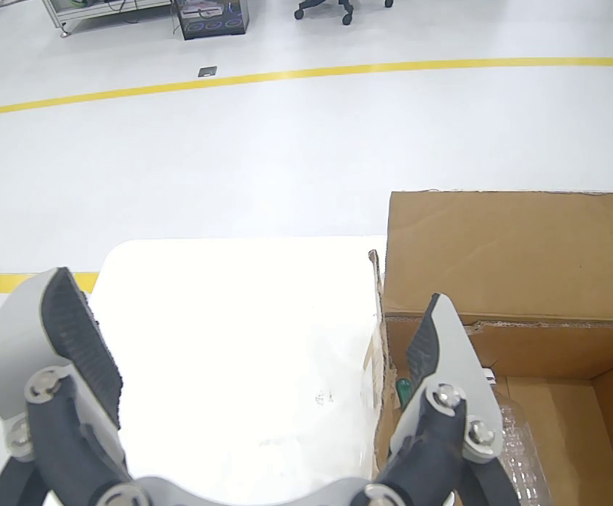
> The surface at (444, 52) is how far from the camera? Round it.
The camera is 221 centimetres from the surface at (444, 52).
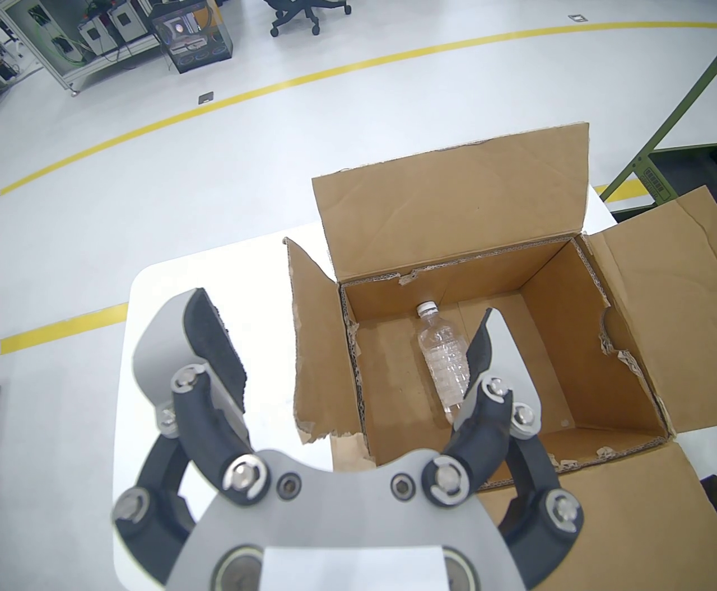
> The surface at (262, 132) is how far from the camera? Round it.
The camera is 163 centimetres from the surface at (262, 132).
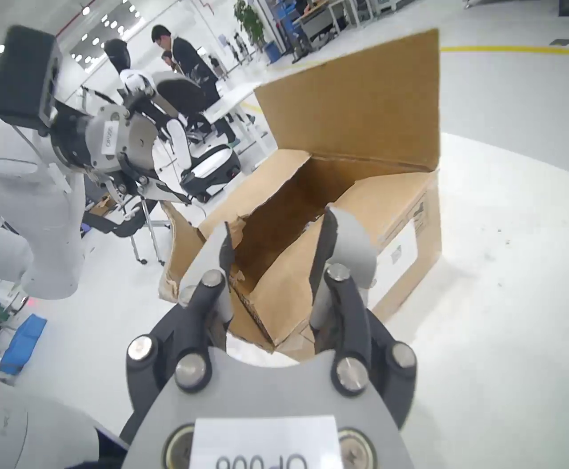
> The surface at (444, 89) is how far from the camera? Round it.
The camera is 145 centimetres from the surface at (444, 89).
